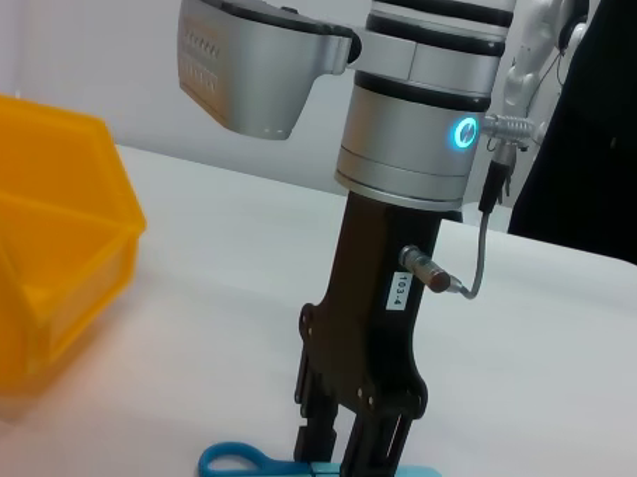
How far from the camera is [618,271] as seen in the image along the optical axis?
2.503 ft

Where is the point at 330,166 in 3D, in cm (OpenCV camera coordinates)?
(1.2, -7.2, 85.1)

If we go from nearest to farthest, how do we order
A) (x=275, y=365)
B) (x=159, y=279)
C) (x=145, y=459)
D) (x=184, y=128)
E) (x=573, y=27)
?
(x=145, y=459), (x=275, y=365), (x=159, y=279), (x=184, y=128), (x=573, y=27)

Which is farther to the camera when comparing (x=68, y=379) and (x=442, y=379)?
(x=442, y=379)

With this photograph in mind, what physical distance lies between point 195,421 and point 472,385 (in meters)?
0.18

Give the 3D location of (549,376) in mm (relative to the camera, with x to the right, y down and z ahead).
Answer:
(152, 91, 571)

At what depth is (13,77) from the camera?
0.84 m

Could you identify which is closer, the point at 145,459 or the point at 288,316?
the point at 145,459

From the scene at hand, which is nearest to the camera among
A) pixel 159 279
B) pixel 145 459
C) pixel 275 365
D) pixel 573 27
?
pixel 145 459

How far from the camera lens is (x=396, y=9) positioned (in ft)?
1.02

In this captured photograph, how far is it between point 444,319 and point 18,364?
1.014 ft

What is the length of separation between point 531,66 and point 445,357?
1.87 metres

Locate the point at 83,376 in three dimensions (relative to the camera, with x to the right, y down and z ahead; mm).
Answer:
(-130, 77, 475)

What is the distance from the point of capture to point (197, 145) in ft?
2.81

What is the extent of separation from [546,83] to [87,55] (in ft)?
5.49

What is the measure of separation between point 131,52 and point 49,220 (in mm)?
344

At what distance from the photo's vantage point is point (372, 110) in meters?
0.32

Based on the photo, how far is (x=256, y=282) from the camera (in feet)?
2.02

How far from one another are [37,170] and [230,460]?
0.723 feet

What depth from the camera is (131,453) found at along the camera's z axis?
424 millimetres

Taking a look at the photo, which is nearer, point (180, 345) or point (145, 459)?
point (145, 459)

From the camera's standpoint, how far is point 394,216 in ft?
1.09

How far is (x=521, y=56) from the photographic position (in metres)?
2.31
